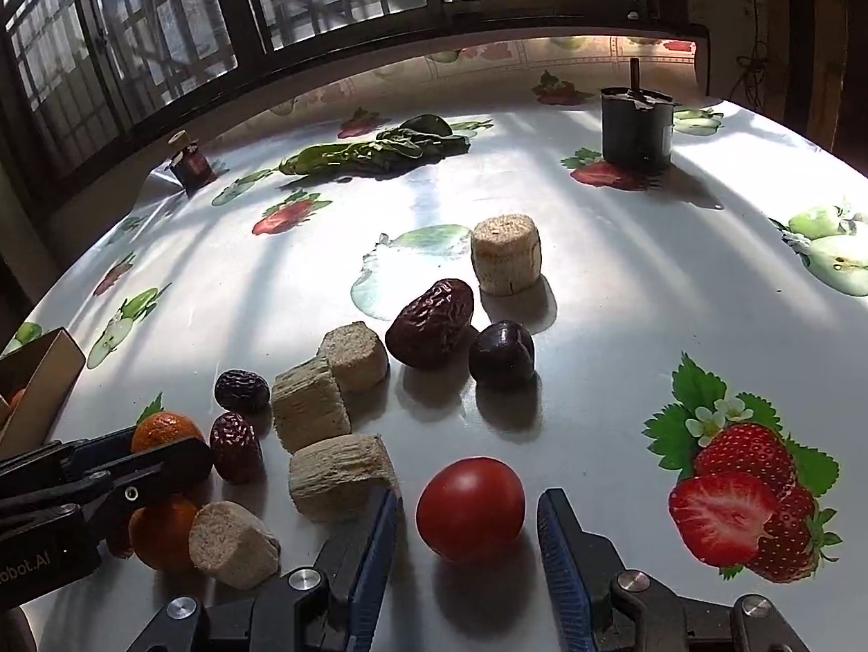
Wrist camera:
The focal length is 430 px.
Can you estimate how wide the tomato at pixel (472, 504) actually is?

roughly 0.031 metres

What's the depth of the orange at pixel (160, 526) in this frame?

roughly 0.118 metres

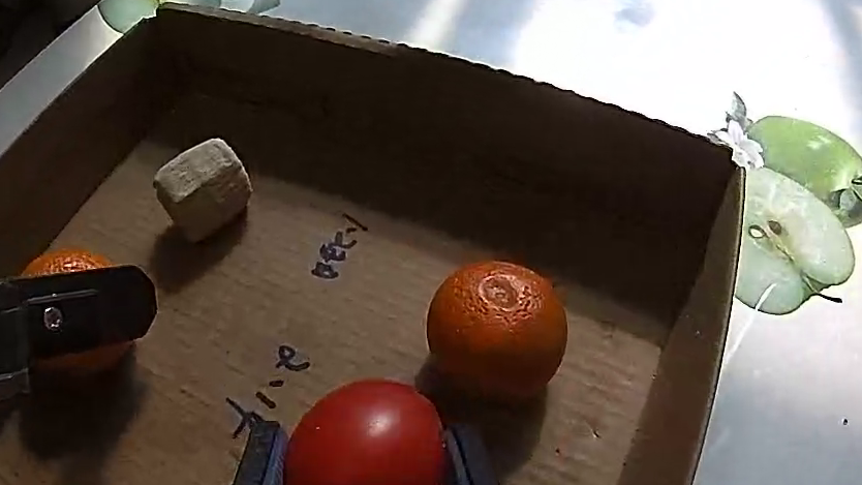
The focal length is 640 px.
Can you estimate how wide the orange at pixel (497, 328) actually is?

roughly 0.032 metres

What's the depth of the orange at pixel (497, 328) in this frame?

roughly 0.136 metres

